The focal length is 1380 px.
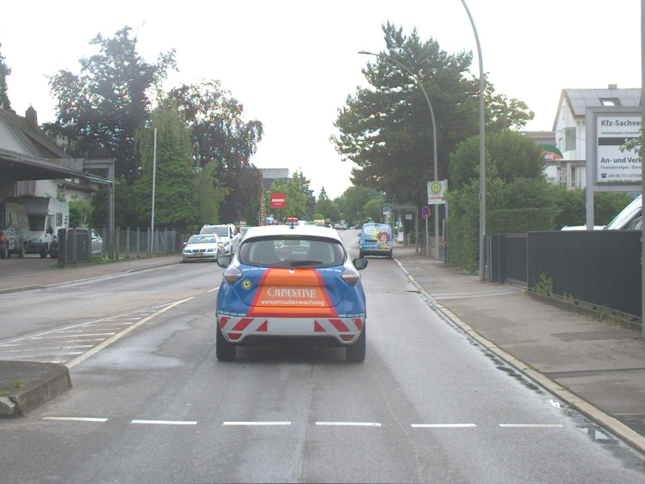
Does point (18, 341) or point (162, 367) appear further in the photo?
point (18, 341)

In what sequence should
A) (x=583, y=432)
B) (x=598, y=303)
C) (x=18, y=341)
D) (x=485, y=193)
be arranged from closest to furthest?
(x=583, y=432) → (x=18, y=341) → (x=598, y=303) → (x=485, y=193)

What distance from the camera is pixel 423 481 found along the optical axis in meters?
8.57

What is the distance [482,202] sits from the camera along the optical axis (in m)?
44.5

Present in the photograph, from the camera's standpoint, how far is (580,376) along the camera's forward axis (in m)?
14.4

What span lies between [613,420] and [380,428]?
1.90 metres

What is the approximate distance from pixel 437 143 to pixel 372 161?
3.82 metres

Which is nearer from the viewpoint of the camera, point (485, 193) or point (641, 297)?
point (641, 297)

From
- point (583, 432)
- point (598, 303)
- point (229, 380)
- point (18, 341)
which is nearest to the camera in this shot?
point (583, 432)

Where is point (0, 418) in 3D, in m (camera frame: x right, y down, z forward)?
(-2.44, 1.33, 10.43)

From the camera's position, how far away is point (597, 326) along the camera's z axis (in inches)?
847

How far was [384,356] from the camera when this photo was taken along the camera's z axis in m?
17.5

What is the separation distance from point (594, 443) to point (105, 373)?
240 inches

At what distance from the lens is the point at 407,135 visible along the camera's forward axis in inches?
2899

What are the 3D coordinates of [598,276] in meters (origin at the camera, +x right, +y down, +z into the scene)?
(4.62, 0.56, 23.24)

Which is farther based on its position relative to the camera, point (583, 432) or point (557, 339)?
point (557, 339)

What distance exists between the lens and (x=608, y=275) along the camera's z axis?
22.5m

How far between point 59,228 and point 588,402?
54.5m

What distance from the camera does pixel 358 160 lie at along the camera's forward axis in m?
78.0

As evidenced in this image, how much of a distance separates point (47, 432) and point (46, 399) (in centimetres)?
105

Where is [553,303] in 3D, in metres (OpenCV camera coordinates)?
(4.58, 1.20, 27.51)

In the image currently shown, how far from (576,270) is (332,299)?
11518mm

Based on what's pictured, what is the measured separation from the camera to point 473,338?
20.9 metres
